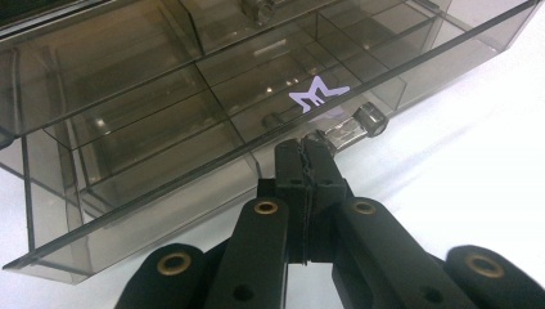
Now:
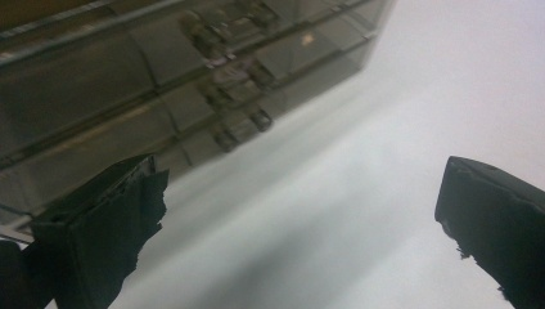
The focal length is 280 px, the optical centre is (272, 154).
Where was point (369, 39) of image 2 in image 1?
[433, 19]
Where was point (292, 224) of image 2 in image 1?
hidden
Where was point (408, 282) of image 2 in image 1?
hidden
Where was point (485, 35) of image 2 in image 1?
out of view
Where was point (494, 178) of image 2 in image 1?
on the gripper
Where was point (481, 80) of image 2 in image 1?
out of view
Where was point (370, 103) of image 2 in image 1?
[435, 92]
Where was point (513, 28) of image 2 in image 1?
out of view
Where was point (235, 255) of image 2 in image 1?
hidden
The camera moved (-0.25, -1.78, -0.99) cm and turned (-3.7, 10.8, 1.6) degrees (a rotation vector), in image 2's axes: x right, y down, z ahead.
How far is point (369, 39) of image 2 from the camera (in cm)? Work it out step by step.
In image 1: (433, 19)
Lens distortion: small
Corrected for the turn = (433, 19) rotated by (3.7, -10.8, -1.6) degrees = (369, 5)
Parallax in y = 5 - 39 = -34 px
Pixels from centre = 5 - 154 = -149 px
Depth = (focal length * move down - pixels from centre * move ahead) / parallax = (280 * (-1.78) - (-149) * (-0.99)) / (-34) = (-498.4 - 147.51) / (-34) = -645.91 / (-34) = 19.0 cm
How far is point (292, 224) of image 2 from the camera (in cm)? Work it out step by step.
In image 1: hidden, so can't triangulate
Depth ~ 16.0 cm
